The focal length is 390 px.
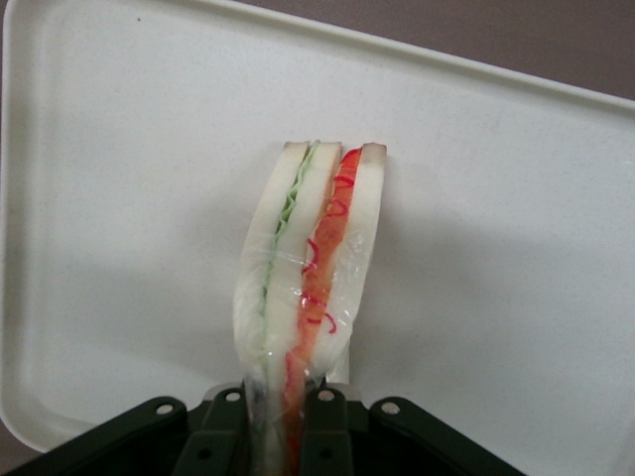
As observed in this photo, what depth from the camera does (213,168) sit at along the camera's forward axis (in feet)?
0.642

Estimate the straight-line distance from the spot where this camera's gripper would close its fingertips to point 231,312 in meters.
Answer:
0.065

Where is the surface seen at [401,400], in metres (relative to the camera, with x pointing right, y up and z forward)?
(0.024, -0.046, 0.112)

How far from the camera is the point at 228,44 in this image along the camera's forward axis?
0.593ft

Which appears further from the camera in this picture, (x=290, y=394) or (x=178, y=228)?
(x=178, y=228)

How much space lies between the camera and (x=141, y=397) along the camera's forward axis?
0.761ft

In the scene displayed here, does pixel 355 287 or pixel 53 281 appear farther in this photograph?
pixel 53 281

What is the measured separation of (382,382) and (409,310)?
46 millimetres

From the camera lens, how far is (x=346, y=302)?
0.444ft

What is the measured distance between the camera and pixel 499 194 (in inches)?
7.49

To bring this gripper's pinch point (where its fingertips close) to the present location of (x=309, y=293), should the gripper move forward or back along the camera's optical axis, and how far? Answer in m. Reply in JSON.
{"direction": "back", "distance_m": 0.029}

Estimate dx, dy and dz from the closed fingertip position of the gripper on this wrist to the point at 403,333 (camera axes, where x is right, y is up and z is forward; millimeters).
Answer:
(58, 3, 48)

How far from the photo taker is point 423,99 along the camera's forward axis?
0.596 ft

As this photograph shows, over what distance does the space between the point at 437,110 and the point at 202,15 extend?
119 millimetres

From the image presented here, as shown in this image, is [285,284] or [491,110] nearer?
[285,284]

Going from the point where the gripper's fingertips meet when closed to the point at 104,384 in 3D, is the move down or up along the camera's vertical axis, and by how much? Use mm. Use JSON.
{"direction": "down", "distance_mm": 33}

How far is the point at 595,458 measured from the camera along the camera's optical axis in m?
0.223

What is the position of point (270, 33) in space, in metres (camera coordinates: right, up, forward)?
(-0.023, 0.098, 0.179)

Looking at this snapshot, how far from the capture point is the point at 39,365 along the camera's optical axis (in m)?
0.230

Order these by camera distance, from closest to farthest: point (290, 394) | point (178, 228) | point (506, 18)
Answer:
1. point (290, 394)
2. point (506, 18)
3. point (178, 228)

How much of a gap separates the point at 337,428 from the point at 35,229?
203 mm

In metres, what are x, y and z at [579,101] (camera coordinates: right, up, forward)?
(0.121, 0.066, 0.178)

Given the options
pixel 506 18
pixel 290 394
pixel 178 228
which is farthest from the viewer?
pixel 178 228

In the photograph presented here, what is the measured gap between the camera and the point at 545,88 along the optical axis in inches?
6.99

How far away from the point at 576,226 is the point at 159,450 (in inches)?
8.04

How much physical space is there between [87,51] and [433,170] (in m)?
0.178

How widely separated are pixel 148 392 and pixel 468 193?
0.705 ft
